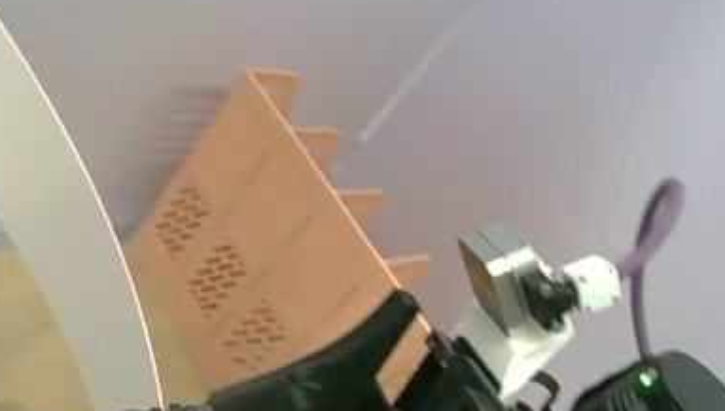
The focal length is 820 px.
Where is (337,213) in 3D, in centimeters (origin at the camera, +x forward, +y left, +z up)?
(75.1, 2.6, -0.8)

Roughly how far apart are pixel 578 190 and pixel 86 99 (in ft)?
1.81

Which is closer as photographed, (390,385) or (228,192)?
(390,385)

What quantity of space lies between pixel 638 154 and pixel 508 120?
0.16m

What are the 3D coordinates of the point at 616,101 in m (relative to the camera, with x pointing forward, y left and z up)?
(0.947, -0.263, 0.108)

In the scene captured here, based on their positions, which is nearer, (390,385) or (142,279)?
(390,385)

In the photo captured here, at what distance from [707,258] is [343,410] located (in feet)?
1.88

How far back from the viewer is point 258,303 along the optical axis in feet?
2.71

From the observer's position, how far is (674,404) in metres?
0.38

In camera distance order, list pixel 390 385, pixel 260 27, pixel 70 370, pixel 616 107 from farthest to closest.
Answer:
pixel 616 107, pixel 260 27, pixel 70 370, pixel 390 385

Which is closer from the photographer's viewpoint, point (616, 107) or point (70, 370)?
point (70, 370)

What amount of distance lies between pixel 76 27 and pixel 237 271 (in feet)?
0.96

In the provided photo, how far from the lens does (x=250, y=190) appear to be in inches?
32.39

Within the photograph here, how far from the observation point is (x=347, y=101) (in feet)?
3.47

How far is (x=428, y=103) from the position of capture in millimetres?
1103

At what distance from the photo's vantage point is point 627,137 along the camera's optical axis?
0.94 m

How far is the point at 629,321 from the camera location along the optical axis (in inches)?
36.89

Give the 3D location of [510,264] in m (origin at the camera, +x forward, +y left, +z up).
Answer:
(0.384, -0.064, -0.027)

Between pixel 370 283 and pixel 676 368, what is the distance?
359mm

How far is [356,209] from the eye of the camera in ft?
2.81

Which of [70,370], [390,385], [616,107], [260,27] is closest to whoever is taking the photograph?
[390,385]

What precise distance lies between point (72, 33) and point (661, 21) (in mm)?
594

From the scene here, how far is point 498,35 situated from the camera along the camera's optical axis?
103.7 centimetres
